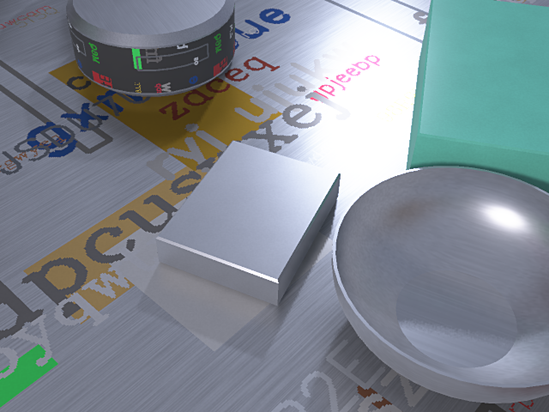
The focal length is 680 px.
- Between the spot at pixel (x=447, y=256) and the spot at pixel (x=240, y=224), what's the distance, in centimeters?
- Around 8.1 cm.
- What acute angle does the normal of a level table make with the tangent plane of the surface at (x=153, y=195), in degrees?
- Around 90 deg.
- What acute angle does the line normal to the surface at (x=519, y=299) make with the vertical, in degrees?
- Around 28 deg.
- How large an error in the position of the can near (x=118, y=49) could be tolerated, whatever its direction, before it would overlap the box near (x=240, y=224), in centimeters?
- Around 5.7 cm.
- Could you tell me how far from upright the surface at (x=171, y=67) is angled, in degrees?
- Around 0 deg.
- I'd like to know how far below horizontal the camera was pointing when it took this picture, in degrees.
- Around 44 deg.
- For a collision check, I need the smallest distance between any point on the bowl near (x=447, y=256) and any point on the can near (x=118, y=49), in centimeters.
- Around 12.6 cm.
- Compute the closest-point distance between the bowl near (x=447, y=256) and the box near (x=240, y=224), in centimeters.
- Around 1.7 cm.
